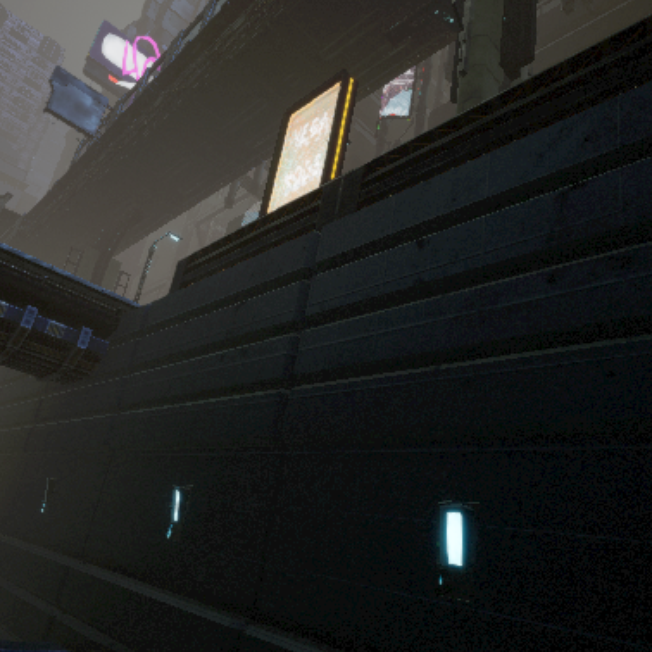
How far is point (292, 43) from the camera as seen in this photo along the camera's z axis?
64.4 feet

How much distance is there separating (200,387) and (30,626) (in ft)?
21.8

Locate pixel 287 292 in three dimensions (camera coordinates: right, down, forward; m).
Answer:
(-0.64, -0.54, 9.09)

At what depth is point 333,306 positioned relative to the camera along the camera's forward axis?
8031mm

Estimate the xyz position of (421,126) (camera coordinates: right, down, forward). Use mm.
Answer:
(4787, -9910, 27964)

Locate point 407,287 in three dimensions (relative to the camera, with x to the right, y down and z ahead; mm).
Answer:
(1047, -485, 7068)

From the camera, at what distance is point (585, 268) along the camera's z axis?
5.37 m

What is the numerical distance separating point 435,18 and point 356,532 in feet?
50.5

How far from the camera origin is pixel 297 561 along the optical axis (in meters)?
6.87

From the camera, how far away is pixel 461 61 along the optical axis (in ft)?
41.7

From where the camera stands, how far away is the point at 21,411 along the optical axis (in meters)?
18.1

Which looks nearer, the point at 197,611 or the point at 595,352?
the point at 595,352

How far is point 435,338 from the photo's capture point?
6.39m

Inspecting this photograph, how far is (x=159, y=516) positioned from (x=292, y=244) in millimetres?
5357

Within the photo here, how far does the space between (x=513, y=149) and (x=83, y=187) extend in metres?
28.6

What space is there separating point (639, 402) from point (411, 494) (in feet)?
8.34

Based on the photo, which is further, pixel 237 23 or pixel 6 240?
pixel 6 240

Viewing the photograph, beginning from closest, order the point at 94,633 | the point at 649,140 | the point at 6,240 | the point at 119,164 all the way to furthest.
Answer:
the point at 649,140 → the point at 94,633 → the point at 119,164 → the point at 6,240

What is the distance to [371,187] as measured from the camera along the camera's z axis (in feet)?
30.5

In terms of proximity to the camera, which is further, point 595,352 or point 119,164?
point 119,164

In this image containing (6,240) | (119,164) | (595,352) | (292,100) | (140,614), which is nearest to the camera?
(595,352)

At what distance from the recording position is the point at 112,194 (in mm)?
30334

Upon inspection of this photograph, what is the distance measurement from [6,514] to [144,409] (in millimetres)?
7999
